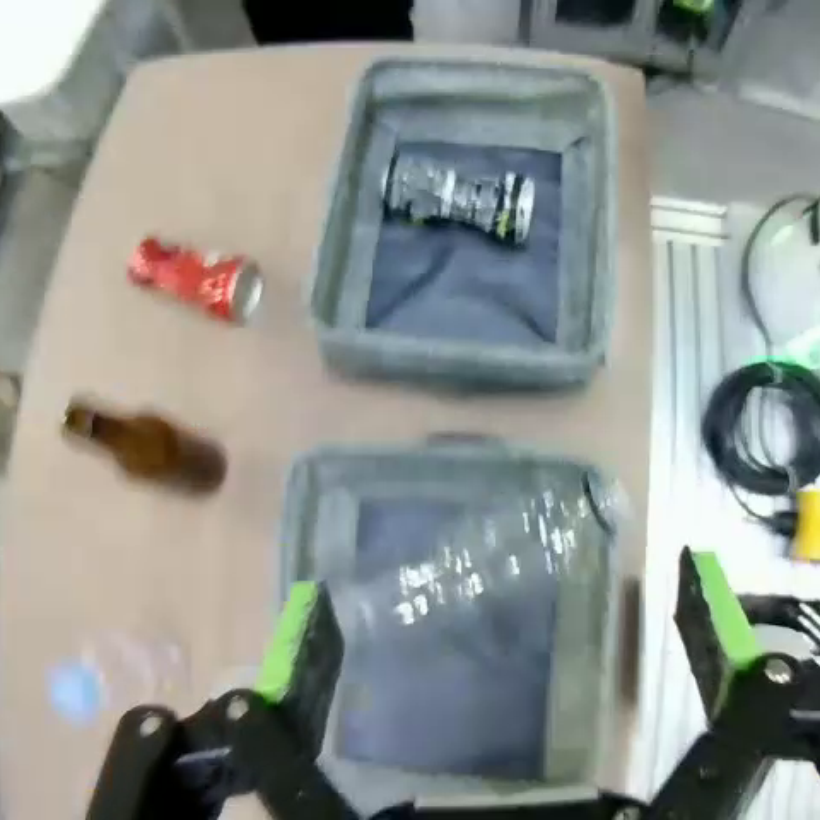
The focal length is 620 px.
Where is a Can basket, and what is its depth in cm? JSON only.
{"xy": [450, 354], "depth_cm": 42.7}
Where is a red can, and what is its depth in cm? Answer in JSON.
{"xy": [193, 279], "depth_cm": 48.6}
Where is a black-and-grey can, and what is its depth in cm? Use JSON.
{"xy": [456, 192], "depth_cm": 50.5}
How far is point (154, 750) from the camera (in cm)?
8.1
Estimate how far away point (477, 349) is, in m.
0.426
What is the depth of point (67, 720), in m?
0.425
